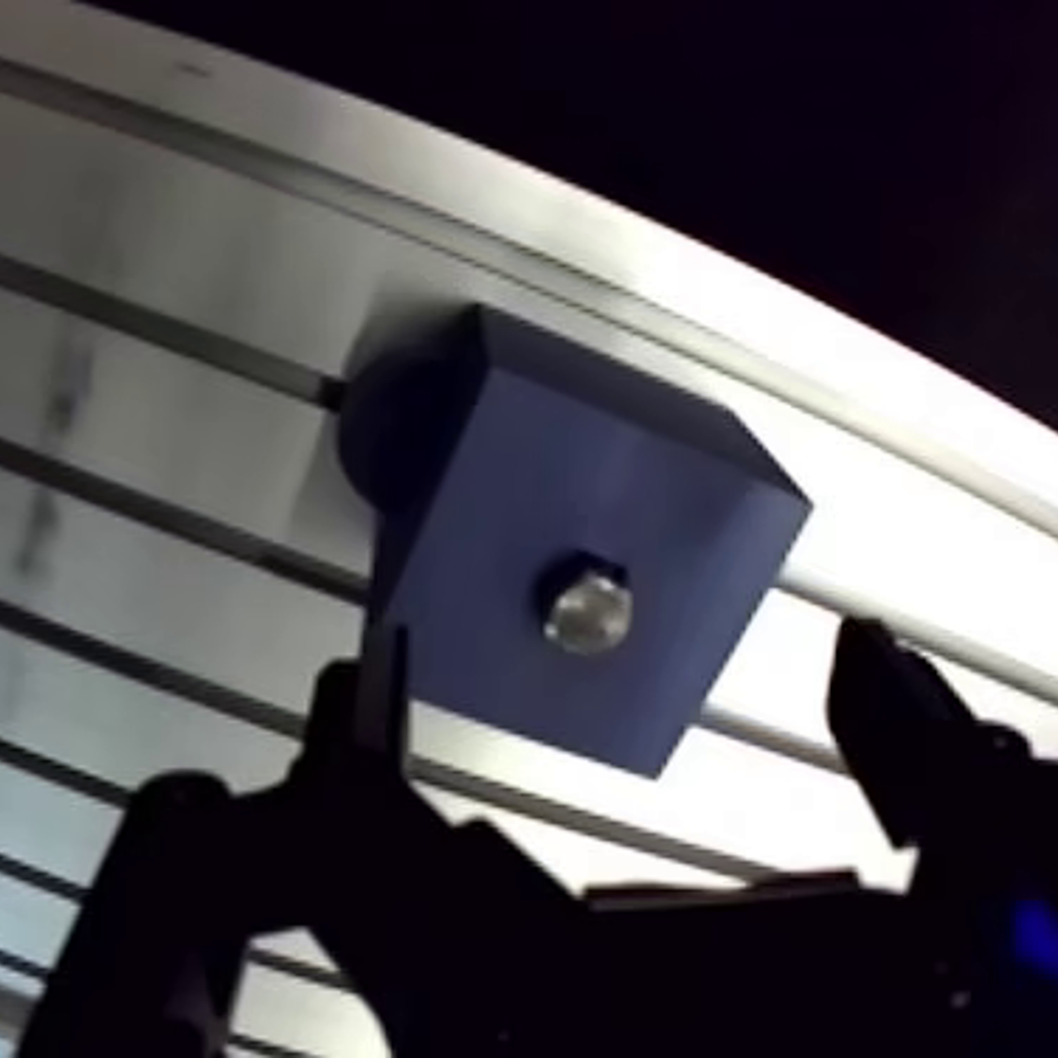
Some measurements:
[request] Does a 0.3 inches opening suffice to grasp the bolt at (592, 606) across its width?
[reply] No.
